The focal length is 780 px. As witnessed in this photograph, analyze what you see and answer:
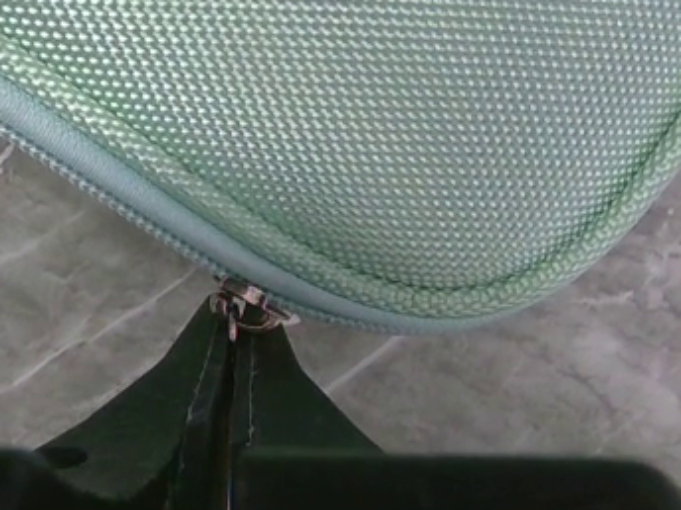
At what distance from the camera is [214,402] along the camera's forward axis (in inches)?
3.68

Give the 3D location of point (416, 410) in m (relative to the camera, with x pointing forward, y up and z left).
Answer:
(0.233, -0.045, -0.022)

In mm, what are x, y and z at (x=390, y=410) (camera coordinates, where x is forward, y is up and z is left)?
(231, -45, -14)

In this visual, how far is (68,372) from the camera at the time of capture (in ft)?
0.65

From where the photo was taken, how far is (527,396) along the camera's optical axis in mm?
244

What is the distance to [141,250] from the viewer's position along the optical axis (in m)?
0.20

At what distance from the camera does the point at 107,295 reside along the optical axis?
19.8cm

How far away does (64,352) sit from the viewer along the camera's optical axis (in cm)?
19.8

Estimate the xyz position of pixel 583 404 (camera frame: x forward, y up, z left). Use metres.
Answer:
(0.251, -0.046, -0.075)

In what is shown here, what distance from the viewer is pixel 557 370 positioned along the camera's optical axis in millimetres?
246

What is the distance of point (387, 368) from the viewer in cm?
22.7

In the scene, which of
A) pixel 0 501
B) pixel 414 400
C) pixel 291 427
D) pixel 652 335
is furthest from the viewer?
pixel 652 335

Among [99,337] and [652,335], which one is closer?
[99,337]

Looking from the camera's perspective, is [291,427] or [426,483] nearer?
[426,483]

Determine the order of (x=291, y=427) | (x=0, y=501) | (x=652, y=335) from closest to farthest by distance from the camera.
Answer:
(x=0, y=501) < (x=291, y=427) < (x=652, y=335)

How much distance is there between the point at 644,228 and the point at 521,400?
6.4 centimetres

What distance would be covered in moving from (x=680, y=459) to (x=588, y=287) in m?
0.07

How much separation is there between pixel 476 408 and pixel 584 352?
39 millimetres

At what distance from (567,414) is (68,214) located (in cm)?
16.1

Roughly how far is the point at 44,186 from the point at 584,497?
177 mm

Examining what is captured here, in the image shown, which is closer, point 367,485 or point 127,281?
point 367,485

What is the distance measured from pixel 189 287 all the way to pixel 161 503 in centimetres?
16.2

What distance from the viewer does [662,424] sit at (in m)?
0.26
